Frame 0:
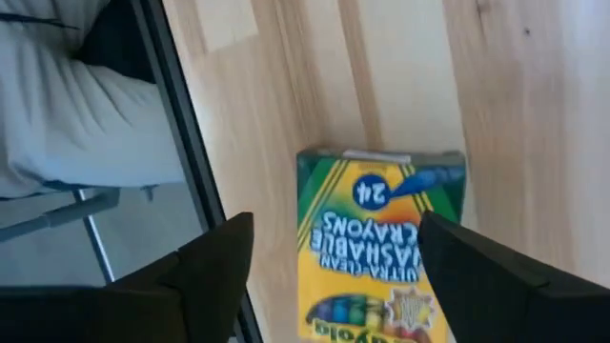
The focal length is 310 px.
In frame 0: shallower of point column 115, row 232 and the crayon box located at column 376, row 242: crayon box located at column 376, row 242
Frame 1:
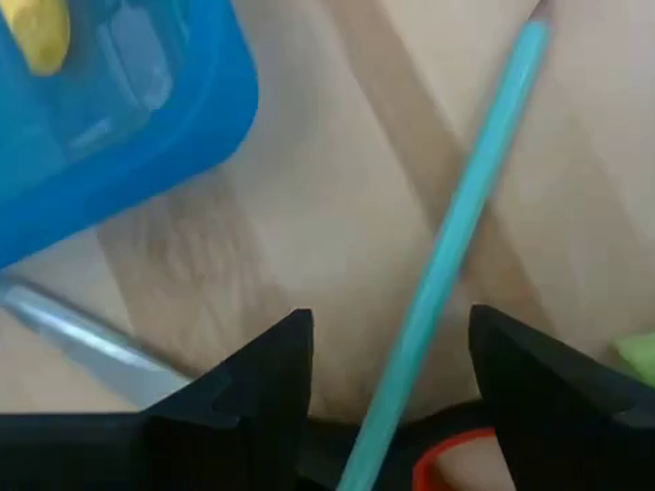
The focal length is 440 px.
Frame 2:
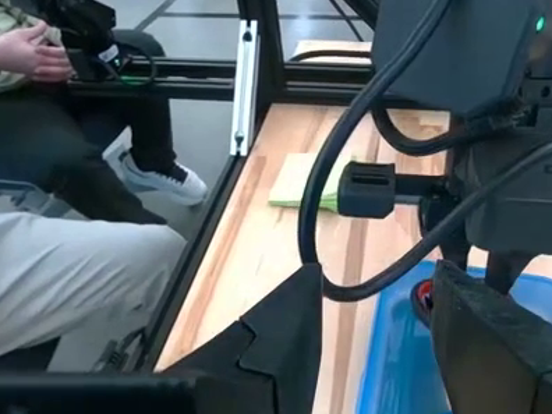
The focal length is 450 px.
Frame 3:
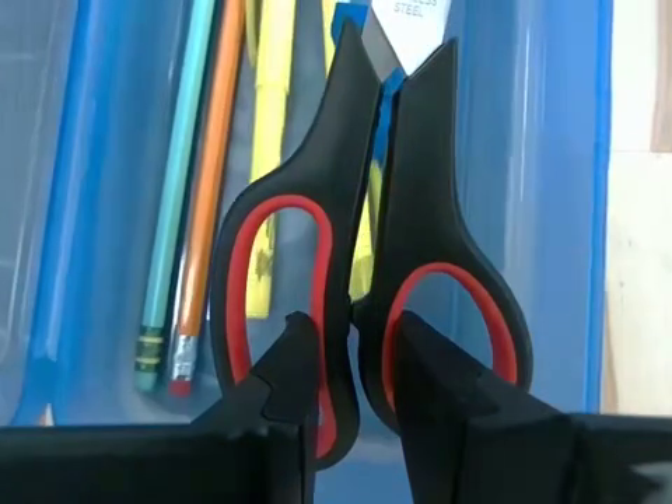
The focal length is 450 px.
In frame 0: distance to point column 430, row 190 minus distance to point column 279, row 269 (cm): -7.2
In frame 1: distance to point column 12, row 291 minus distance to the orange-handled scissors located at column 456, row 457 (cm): 3.3
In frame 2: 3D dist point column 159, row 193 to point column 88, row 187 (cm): 44.9
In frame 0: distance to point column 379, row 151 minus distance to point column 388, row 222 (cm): 2.4
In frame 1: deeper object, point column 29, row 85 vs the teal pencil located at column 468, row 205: point column 29, row 85
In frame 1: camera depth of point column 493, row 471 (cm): 11.2
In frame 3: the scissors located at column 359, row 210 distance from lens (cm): 10.0
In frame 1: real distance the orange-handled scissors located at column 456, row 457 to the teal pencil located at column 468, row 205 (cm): 6.5
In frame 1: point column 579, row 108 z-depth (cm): 10.9
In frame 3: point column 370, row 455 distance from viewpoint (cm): 13.1
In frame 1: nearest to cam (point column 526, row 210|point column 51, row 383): point column 526, row 210
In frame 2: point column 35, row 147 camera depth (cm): 112.9
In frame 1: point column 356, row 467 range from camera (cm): 10.7
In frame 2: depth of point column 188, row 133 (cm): 187.7
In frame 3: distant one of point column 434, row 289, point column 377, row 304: point column 434, row 289
